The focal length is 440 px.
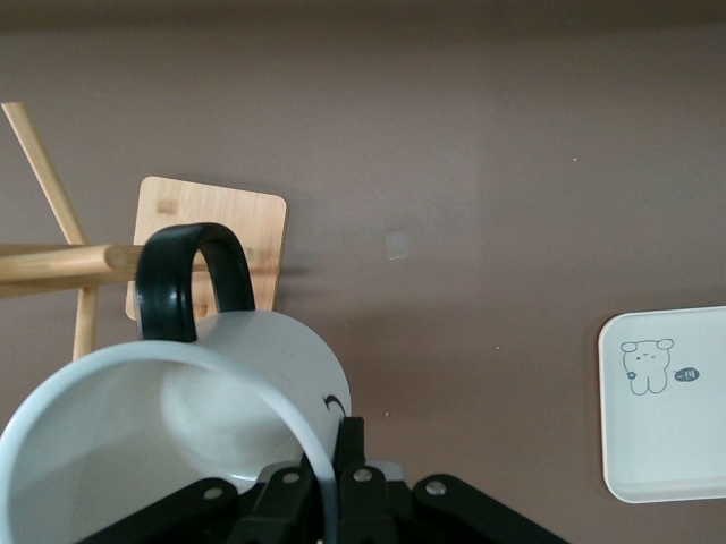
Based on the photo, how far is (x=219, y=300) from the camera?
17.6 cm

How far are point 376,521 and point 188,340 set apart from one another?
0.237 feet

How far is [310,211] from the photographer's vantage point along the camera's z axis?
0.485 m

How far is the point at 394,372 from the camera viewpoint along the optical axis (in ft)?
1.627

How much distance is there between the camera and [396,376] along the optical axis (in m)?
0.496

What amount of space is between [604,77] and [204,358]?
0.527 meters

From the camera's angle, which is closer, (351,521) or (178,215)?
(351,521)

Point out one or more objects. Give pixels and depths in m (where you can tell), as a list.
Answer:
- cup (244,385)
- rack peg (62,264): 0.163 m

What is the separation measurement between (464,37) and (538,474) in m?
0.497

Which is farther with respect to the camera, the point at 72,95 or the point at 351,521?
the point at 72,95

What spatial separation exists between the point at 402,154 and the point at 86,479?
410 mm

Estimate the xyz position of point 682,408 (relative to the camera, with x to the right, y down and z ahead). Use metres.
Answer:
(0.361, 0.150, 0.498)

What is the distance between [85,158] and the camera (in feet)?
1.578

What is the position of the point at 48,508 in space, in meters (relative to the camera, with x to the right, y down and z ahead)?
(-0.104, 0.076, 0.143)

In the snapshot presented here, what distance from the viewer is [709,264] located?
19.24 inches

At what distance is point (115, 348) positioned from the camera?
125 mm

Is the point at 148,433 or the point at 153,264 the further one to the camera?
the point at 148,433

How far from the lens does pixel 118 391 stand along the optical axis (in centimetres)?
16.4
